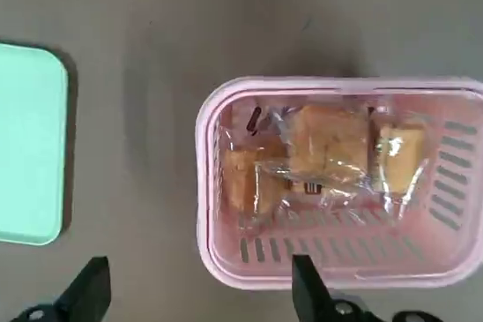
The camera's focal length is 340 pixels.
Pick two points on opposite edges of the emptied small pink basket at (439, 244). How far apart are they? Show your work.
Physical size ≈ 19.3 cm
Opposite edges: (349, 78), (349, 288)
Apparent size = 288 − 78 = 210 px
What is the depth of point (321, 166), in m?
0.36
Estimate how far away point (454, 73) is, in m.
0.43
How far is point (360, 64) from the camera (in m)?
0.43
